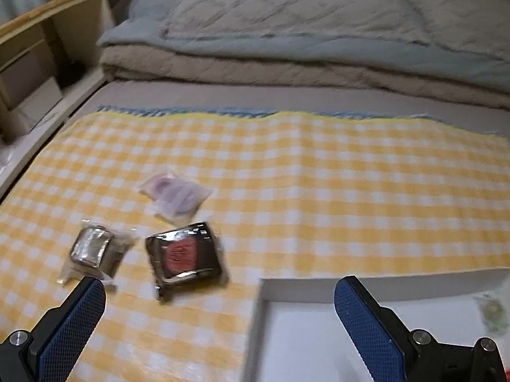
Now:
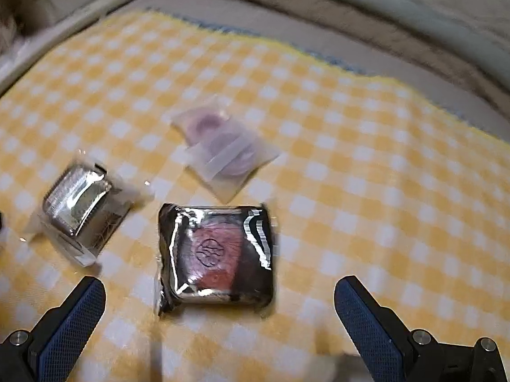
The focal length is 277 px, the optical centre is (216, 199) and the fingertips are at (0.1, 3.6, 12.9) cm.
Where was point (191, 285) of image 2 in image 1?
[172, 274]
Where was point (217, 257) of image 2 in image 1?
[183, 255]
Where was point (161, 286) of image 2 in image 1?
[156, 283]
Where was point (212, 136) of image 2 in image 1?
[167, 191]
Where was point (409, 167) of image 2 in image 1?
[304, 169]
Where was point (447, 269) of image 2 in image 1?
[350, 225]
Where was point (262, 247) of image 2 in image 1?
[207, 243]
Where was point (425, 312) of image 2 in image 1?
[338, 256]
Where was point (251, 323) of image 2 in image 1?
[216, 292]
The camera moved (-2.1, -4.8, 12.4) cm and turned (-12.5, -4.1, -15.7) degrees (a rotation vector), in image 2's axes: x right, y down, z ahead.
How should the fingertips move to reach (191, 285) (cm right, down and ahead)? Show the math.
Same point in image 1: (172, 274)
Lens distortion: small
Without the rotation = (172, 274) rotated by (12.5, 4.1, 15.7) degrees = (183, 201)
Disparity in y = 201 - 285 = -84 px
Pixels from centre = 201 - 199 = 2 px
Depth = (focal length * move down - pixels from centre * move ahead) / disparity = (277 * (-4.8) - 2 * 12.4) / (-84) = (-1329.6 - 24.8) / (-84) = -1354.4 / (-84) = 16.1 cm
Right of the camera ~ -1.5 cm
Down from the camera ~ 5.2 cm
From the fingertips = (right, down, depth) - fingertips = (-1.5, 5.2, 16.1) - (0.1, 3.6, 12.9) = (-1.6, 1.6, 3.2) cm
Would the fingertips close on that exact spot? no
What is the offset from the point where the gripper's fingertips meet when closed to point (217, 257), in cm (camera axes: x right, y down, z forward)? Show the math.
Same point in image 1: (183, 255)
Lens distortion: small
Without the rotation = (183, 255) rotated by (12.5, 4.1, 15.7) degrees = (198, 186)
Disparity in y = 186 - 257 = -71 px
Pixels from centre = 186 - 199 = -13 px
Depth = (focal length * move down - pixels from centre * move ahead) / disparity = (277 * (-4.8) - (-13) * 12.4) / (-71) = (-1329.6 - (-161.2)) / (-71) = -1168.4 / (-71) = 16.5 cm
Right of the camera = (x - centre x) * depth / focal length = (217 - 216) * 16.5 / 277 = 0.1 cm
Down from the camera = (y - centre y) * depth / focal length = (257 - 199) * 16.5 / 277 = 3.5 cm
From the fingertips = (right, down, depth) - fingertips = (0.1, 3.5, 16.5) - (0.1, 3.6, 12.9) = (0.0, -0.1, 3.6) cm
Would the fingertips close on that exact spot? no
